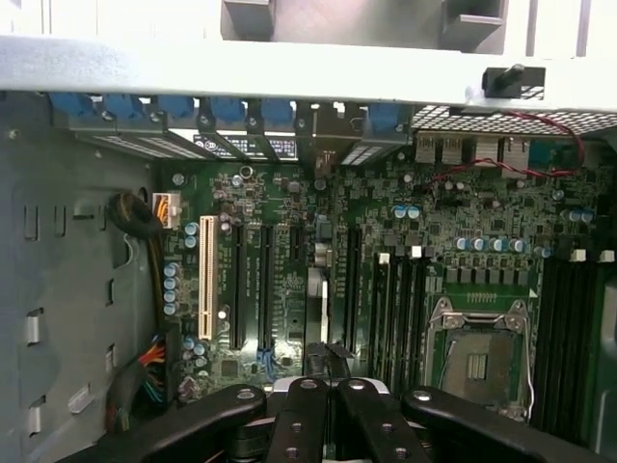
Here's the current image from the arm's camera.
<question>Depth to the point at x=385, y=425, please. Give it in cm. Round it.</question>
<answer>8</answer>
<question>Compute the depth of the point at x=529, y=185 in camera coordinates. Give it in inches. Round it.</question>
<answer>11</answer>
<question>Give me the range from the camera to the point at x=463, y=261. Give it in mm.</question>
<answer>273</answer>
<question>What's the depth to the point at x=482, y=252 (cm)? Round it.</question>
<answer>27</answer>
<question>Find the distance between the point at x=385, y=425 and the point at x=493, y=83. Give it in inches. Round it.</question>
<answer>4</answer>
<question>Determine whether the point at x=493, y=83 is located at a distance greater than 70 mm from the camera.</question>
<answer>Yes.</answer>
